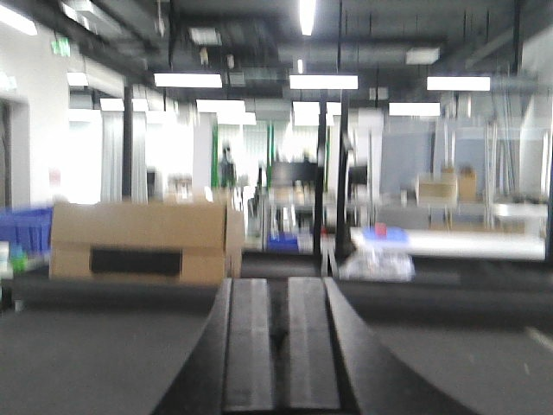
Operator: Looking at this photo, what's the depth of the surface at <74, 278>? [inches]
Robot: About 43.2 inches from the camera.
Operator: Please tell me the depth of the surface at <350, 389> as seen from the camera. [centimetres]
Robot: Estimated at 6.9 centimetres.
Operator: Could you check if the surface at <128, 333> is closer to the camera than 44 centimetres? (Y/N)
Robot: N.
